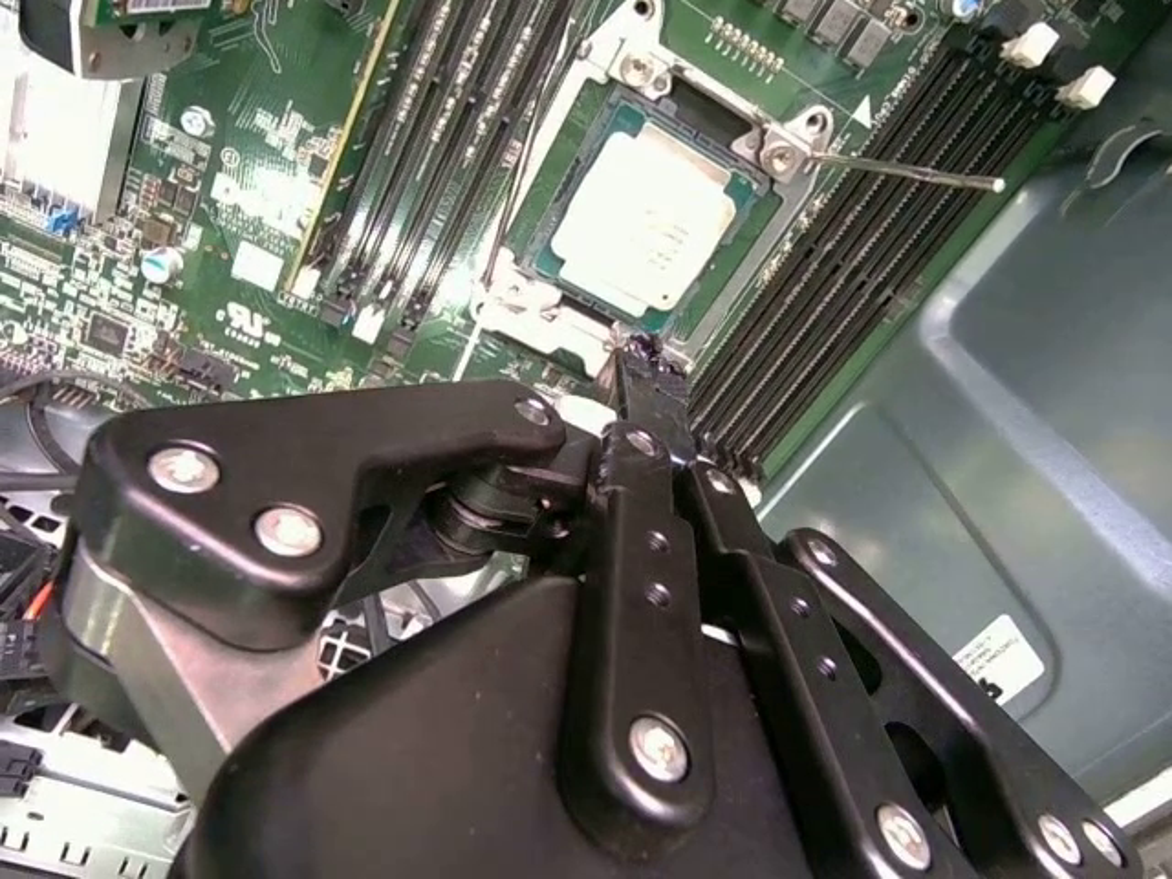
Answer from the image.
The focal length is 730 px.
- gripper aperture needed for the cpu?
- roughly 1.7 inches
